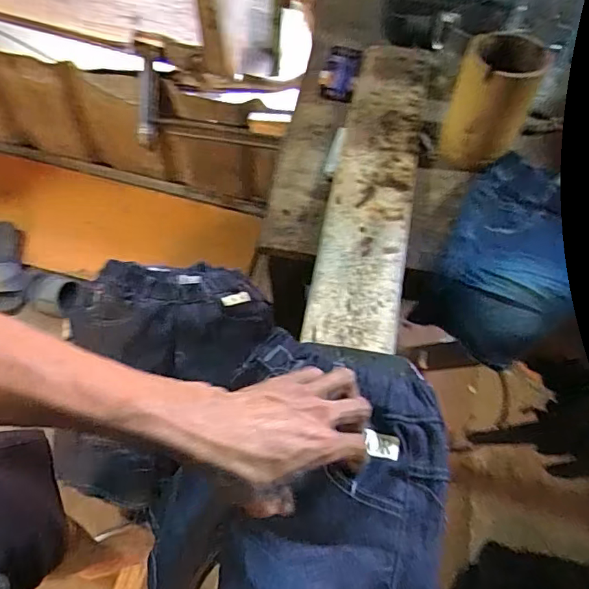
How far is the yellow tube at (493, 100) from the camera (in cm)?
59.3
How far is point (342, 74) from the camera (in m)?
0.710
